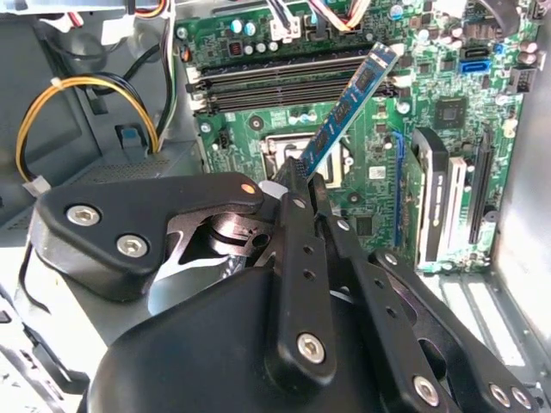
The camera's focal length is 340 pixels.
Is the spot at pixel 81,322 farther from the camera than the spot at pixel 458,152, or is it the other way around?
The spot at pixel 458,152, by depth.
closer one? the spot at pixel 66,82 / the spot at pixel 285,245
Looks like the spot at pixel 285,245.
Camera-to-spot at pixel 102,266 range?
Around 6.9 cm.
Is the camera more than 5.7 cm away from the spot at pixel 144,203?
Yes.
What's the camera's distance to the spot at pixel 143,268?
That's 7.2 cm.
Report the point-to-point distance between the spot at pixel 285,245 and the spot at pixel 144,203.
The distance is about 3.9 cm.
Work out how far the spot at pixel 66,82 is from the spot at pixel 102,266.
Somewhere around 19.9 cm.
